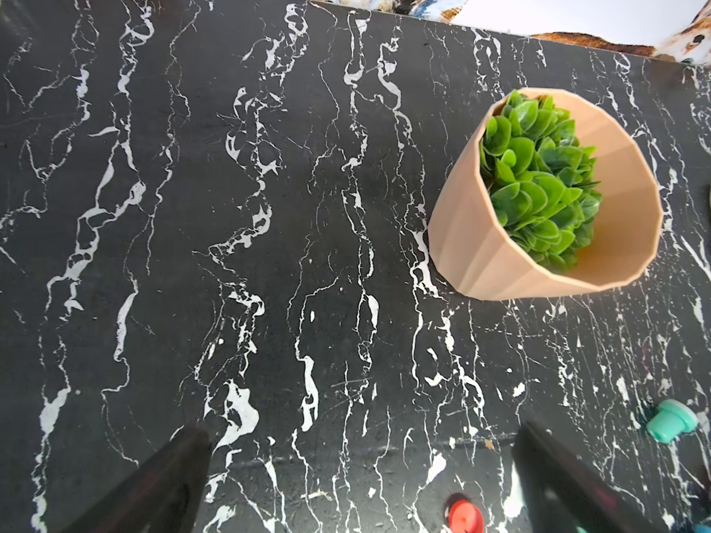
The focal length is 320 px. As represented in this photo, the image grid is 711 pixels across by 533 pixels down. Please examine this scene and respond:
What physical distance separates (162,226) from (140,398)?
0.409ft

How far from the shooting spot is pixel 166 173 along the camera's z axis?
27.9 centimetres

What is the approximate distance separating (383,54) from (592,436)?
0.42 metres

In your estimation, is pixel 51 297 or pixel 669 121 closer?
pixel 51 297

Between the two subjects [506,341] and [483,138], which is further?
[506,341]

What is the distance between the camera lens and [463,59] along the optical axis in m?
0.37

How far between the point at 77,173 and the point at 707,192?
683 mm

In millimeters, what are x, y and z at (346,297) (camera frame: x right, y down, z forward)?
(-8, 25, 276)

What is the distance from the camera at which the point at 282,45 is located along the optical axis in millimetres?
334

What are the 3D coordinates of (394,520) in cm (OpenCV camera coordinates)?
(2.9, 17.8, 23.8)

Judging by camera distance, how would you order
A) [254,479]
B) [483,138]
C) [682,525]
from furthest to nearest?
[682,525] → [254,479] → [483,138]

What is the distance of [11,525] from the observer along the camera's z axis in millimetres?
206

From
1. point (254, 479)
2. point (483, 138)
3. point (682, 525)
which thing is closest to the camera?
point (483, 138)

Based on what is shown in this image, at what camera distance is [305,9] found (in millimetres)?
352

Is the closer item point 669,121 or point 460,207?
point 460,207

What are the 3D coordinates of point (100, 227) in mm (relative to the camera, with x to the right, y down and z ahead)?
(-204, -30, 259)

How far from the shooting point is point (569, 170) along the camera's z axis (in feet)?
0.62

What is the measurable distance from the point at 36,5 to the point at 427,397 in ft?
1.60

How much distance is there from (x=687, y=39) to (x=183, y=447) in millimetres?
730

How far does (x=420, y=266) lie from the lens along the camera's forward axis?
294 mm

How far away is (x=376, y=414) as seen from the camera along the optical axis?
0.26 m

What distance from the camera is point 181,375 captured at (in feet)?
0.79

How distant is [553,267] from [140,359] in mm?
298
